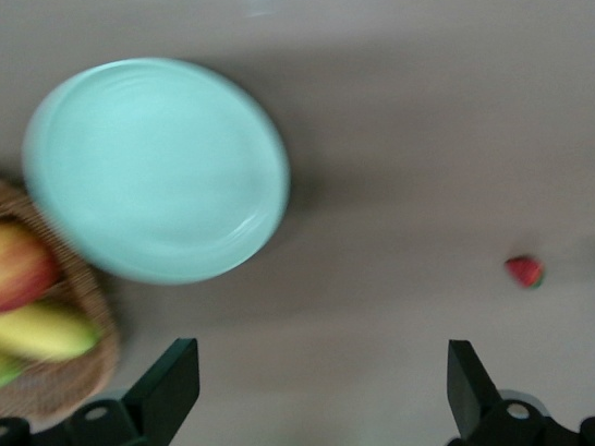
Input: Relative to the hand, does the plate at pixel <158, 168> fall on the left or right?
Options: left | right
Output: left
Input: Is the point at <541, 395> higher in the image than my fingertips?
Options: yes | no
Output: no
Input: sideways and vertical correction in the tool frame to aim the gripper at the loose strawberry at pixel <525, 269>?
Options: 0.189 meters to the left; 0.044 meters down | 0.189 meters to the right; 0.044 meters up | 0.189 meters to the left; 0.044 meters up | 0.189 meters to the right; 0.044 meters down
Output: 0.189 meters to the right; 0.044 meters down
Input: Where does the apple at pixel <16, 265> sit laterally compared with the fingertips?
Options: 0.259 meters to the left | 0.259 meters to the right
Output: 0.259 meters to the left
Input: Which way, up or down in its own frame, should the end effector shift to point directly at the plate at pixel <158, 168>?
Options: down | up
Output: up
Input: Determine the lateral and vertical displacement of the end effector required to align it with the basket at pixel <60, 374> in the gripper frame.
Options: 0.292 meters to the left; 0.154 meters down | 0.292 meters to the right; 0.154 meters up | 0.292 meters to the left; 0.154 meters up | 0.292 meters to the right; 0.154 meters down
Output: 0.292 meters to the left; 0.154 meters down
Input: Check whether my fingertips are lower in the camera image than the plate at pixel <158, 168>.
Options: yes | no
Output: yes
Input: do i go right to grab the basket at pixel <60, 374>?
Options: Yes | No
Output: No
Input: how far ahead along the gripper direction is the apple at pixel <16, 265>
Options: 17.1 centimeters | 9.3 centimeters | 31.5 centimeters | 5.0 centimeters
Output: 17.1 centimeters
